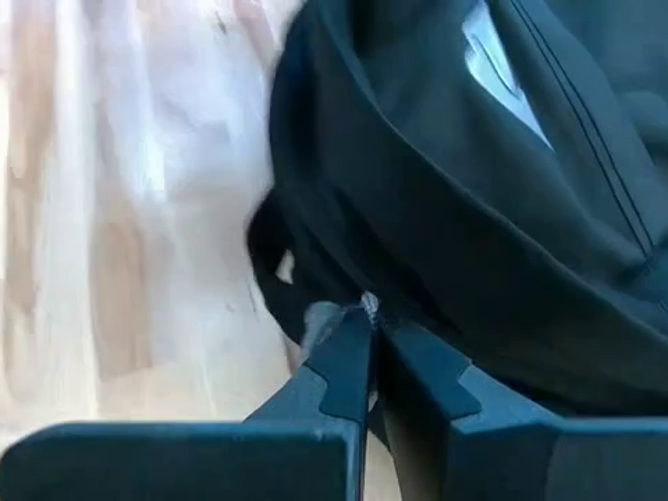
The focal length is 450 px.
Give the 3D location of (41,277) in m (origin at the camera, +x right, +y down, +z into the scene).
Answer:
(-0.155, 0.014, 0.236)

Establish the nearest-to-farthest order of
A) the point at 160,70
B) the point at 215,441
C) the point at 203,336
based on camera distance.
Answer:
the point at 215,441 < the point at 203,336 < the point at 160,70

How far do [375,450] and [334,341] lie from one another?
0.138 meters

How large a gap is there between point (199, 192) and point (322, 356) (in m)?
0.203

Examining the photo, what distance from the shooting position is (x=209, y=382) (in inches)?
8.35

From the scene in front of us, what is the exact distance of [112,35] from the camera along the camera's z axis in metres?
0.313

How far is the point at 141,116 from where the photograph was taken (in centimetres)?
28.2

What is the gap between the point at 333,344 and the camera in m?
0.082

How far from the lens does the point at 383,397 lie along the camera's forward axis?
0.091m

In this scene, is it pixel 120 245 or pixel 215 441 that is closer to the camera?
pixel 215 441

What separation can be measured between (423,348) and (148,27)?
0.331 meters

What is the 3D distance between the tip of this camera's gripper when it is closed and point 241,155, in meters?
0.188

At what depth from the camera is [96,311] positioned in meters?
0.228

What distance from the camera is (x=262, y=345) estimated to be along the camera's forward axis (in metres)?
0.219

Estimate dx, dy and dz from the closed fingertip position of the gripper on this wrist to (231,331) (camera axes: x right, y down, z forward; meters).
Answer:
(-0.061, 0.021, 0.114)

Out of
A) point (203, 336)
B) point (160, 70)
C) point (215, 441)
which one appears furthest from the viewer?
point (160, 70)

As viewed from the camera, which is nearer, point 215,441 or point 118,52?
point 215,441

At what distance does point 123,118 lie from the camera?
281 millimetres

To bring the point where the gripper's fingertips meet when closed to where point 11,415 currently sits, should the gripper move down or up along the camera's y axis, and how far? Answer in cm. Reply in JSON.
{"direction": "down", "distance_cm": 5.8}

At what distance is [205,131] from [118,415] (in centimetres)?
16.6

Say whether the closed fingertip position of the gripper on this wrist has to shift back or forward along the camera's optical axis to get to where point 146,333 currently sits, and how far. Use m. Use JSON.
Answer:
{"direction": "forward", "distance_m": 0.113}

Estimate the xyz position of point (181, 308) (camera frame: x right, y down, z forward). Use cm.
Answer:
(-7.8, 2.9, 22.8)

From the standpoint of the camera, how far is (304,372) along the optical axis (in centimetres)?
7.1

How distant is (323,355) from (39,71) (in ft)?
1.076

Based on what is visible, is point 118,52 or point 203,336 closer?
point 203,336

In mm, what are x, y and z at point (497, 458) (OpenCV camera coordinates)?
(16, 21, 44)

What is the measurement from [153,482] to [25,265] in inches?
10.00
